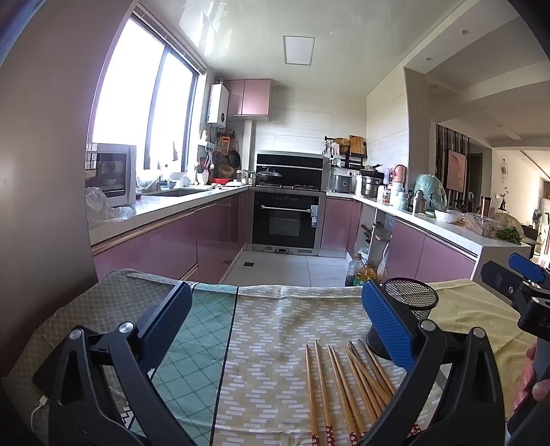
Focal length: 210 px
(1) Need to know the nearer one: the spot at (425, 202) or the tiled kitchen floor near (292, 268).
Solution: It looks like the spot at (425, 202) is nearer.
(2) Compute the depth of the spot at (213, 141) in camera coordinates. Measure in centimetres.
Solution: Close to 243.4 centimetres.
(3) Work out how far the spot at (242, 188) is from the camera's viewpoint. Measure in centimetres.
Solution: Looks like 211.3 centimetres.
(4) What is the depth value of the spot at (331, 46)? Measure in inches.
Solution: Estimated at 56.6 inches.
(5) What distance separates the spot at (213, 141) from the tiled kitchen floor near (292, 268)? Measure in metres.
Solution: About 1.790 metres, straight-line.
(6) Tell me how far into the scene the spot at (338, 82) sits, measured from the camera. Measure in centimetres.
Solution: About 221.9 centimetres from the camera.
